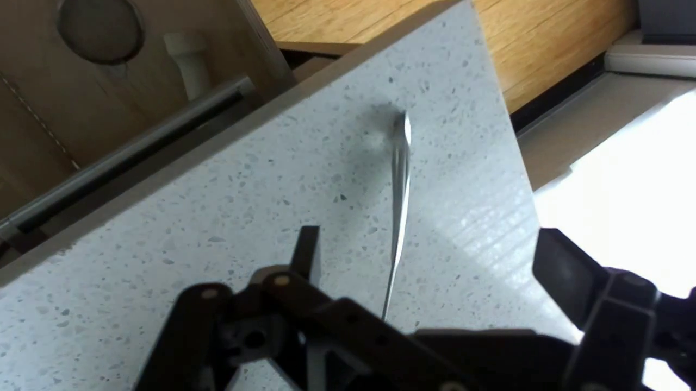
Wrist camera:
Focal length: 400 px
Input: please estimate depth for point (x=359, y=112)
I need it in inches. No need to be exact. Return JSON.
Output: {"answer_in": 8}
Input: please estimate depth for point (x=422, y=126)
I need it in inches. No need to be exact. Return JSON.
Output: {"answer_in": 9}
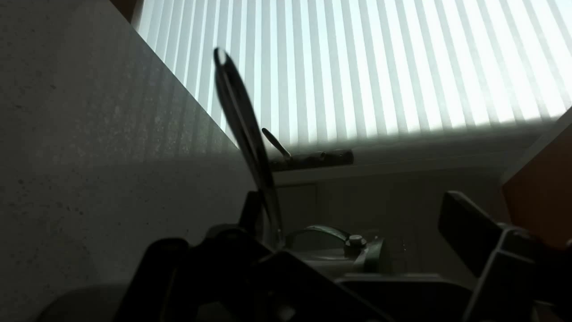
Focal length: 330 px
Input: please estimate depth for point (x=157, y=49)
I need it in inches. No need to be exact. Return JSON.
Output: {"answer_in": 49}
Input: please estimate depth for point (x=338, y=109)
I need it in inches. No need to be exact. Return JSON.
Output: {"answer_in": 37}
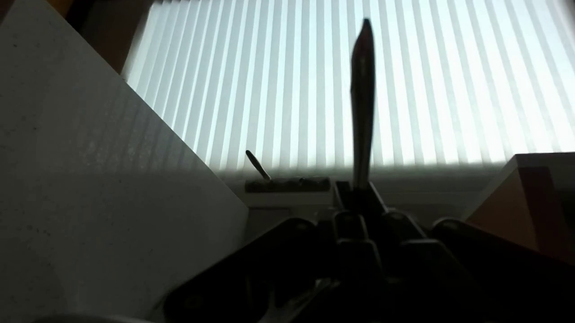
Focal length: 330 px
Input: please estimate depth for point (x=280, y=216)
I need it in inches. No need to be exact. Return JSON.
Output: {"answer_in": 33}
Input: please estimate depth for point (x=147, y=308)
I need it in inches. No need to be exact. Return JSON.
Output: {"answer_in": 17}
